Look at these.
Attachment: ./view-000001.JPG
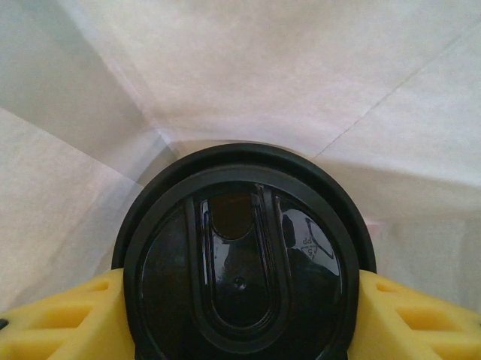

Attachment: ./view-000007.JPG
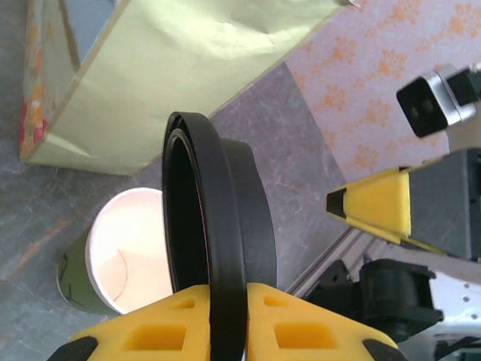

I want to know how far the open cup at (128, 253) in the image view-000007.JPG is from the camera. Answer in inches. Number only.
12.5

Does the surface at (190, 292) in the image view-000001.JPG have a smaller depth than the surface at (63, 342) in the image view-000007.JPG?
Yes

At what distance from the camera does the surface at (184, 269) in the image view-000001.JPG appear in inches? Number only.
3.5

